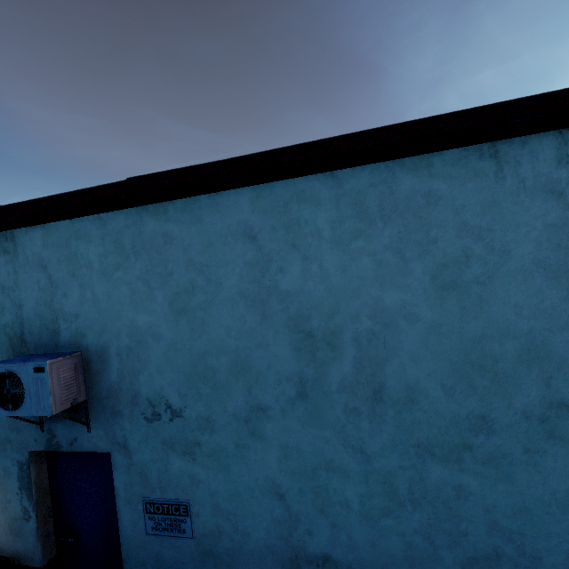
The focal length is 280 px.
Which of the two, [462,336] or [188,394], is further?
[188,394]

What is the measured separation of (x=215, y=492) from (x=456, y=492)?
7.35ft

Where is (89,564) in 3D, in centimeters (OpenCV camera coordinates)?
(-236, 339, 345)

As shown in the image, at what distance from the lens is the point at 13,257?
3.33 metres

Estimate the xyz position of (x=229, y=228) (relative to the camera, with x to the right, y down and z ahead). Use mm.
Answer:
(-533, -551, 2775)

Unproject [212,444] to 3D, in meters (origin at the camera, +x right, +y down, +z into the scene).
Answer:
(-0.73, 1.61, 2.88)

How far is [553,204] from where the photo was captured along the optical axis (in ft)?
7.29

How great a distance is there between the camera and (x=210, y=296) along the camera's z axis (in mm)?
2838

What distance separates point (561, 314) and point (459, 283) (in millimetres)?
769

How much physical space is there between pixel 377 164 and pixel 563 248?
5.20ft

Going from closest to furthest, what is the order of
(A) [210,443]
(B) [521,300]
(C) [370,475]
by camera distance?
(B) [521,300]
(C) [370,475]
(A) [210,443]

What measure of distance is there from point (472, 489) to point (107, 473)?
3.83m

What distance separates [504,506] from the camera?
2352mm

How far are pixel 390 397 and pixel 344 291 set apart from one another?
102cm

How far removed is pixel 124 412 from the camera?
10.1ft

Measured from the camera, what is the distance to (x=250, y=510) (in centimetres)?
281

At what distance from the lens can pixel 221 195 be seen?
2781mm

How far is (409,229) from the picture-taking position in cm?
244

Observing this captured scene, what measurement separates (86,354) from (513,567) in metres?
4.45

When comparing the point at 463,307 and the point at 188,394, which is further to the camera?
the point at 188,394

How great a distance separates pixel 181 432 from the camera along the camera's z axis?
295 centimetres

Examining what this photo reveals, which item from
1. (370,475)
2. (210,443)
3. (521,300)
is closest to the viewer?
(521,300)

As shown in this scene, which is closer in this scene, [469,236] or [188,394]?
[469,236]
